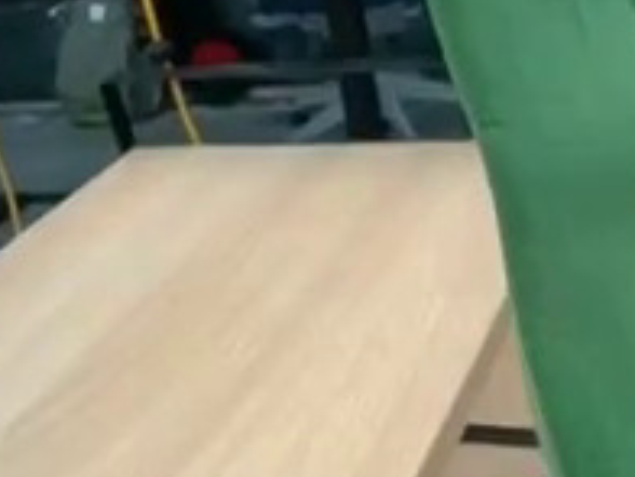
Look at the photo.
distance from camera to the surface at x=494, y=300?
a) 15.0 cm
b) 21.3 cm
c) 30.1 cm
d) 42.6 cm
c
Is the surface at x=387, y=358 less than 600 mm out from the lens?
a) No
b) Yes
b
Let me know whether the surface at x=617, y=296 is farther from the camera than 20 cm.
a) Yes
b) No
b
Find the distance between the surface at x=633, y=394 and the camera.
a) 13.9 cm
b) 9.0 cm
b
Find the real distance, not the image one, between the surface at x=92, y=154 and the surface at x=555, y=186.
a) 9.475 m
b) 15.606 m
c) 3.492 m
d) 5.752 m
c
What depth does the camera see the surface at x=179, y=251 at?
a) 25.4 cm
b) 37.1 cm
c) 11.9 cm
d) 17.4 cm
b
